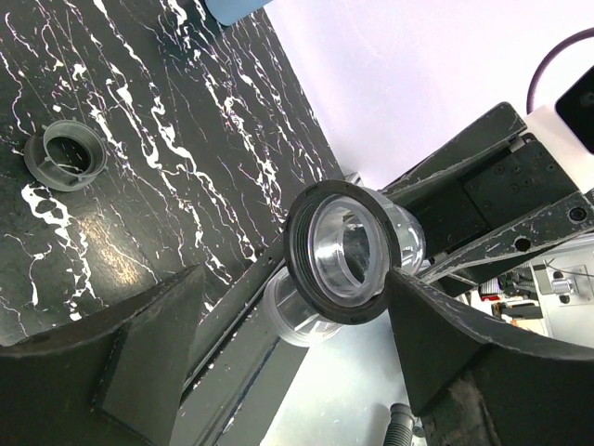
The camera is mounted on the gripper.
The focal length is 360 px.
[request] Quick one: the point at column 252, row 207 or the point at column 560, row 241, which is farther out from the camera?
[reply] The point at column 252, row 207
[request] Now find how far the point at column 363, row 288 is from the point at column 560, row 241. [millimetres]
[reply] About 120 millimeters
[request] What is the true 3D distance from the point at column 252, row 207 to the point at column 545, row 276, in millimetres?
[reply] About 873 millimeters
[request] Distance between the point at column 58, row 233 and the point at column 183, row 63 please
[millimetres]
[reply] About 290 millimeters
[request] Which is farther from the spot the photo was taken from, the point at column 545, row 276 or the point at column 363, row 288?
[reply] The point at column 545, row 276
